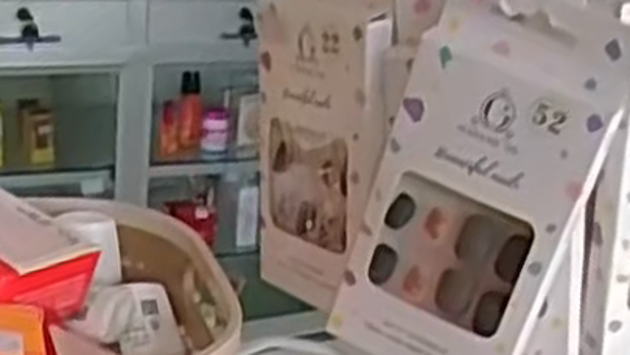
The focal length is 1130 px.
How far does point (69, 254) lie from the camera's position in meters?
0.436

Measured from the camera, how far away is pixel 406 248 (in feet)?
1.329

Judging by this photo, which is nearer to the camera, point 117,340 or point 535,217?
point 535,217

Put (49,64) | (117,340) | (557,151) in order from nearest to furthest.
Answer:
(557,151) → (117,340) → (49,64)

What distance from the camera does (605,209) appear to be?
40.8 cm

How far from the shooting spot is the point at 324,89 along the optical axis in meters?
0.426

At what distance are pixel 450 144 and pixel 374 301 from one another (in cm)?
6.7

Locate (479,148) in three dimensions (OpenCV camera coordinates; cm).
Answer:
(5.5, -0.9, 38.0)

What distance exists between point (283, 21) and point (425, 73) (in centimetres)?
7.6

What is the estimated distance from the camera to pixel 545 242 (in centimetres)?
37.9

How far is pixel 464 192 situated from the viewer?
387mm

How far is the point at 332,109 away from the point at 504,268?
0.290 feet

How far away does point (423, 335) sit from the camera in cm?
40.3

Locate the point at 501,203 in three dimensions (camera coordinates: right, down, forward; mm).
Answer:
(62, 9, 382)

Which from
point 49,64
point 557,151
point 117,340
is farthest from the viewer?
point 49,64

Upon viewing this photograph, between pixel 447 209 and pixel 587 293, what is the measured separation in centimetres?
6.8

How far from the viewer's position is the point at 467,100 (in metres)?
0.379

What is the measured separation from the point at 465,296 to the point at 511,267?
0.87 inches

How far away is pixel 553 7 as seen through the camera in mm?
371

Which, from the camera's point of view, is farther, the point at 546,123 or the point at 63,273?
the point at 63,273

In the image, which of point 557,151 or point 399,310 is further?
point 399,310

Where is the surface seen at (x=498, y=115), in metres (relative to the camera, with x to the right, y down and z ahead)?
(0.060, -0.020, 0.375)

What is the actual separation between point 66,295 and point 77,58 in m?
1.339
